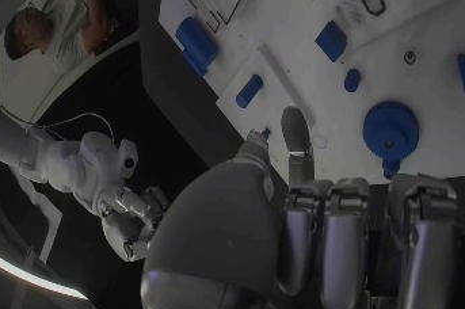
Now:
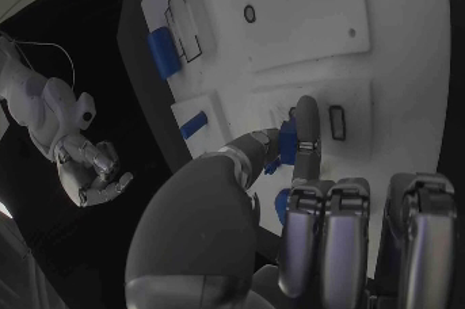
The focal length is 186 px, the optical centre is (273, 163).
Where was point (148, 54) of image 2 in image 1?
[178, 70]
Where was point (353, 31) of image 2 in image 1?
out of view
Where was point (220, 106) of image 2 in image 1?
[272, 56]
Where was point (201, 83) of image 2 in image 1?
[245, 47]
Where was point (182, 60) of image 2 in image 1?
[217, 36]
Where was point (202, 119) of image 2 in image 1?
[256, 83]
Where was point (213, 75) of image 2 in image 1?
[257, 25]
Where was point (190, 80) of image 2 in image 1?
[231, 53]
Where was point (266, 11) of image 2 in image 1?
out of view
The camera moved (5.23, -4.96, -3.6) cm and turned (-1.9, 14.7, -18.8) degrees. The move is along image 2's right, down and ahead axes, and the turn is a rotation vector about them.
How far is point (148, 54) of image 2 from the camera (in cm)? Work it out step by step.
Same point in image 1: (178, 70)
Lens distortion: too large to triangulate
Estimated depth ≈ 31.8 cm
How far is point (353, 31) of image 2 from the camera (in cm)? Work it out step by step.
Same point in image 1: out of view, so can't triangulate
Estimated depth ≈ 9.6 cm
